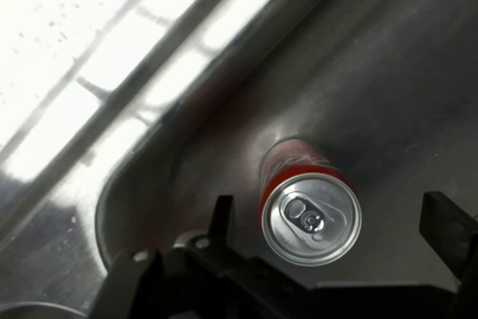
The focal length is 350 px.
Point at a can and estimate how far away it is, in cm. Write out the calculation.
Location: (310, 207)
Edge pixels: (260, 203), (358, 201)
Apparent span = √((358 - 260)² + (203 - 201)²) = 98 px
True span ≈ 5.3 cm
Distance = focal length × true span / apparent span = 350 × 5.3 / 98 = 18.9 cm
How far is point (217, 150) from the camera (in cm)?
28.4
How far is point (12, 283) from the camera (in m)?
0.175
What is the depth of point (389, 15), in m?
0.260
